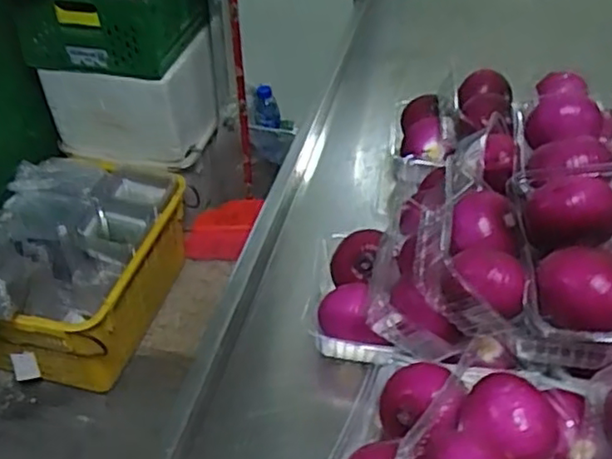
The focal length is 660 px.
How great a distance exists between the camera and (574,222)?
0.613 meters

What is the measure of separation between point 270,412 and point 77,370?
965mm

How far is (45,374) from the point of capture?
1.527 meters

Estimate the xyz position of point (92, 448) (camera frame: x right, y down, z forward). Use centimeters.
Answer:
(-47.0, 48.3, 142.8)

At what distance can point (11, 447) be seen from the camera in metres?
1.425

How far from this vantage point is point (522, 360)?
2.188 ft

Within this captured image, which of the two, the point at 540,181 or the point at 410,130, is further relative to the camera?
the point at 410,130

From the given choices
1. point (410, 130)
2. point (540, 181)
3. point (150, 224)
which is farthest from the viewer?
point (150, 224)

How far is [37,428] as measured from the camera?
58.15 inches

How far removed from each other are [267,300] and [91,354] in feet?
2.611

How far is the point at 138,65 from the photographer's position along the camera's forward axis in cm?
145.4

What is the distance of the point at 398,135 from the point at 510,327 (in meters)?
0.494

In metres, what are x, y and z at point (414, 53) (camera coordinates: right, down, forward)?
(0.268, -0.435, 1.636)

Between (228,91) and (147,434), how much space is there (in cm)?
83.6

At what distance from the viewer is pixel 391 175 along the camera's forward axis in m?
0.975

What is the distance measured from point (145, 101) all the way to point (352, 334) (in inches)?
47.41

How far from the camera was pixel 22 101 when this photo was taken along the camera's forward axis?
160.7 cm

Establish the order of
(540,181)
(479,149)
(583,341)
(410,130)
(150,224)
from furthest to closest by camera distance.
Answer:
(150,224) → (410,130) → (479,149) → (540,181) → (583,341)

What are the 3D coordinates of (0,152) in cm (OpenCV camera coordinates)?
(-80.5, -20.3, 169.9)

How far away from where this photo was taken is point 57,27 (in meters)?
1.396

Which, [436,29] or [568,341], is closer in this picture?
[568,341]

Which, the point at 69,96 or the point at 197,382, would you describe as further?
the point at 69,96

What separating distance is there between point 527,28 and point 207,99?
2.672 ft
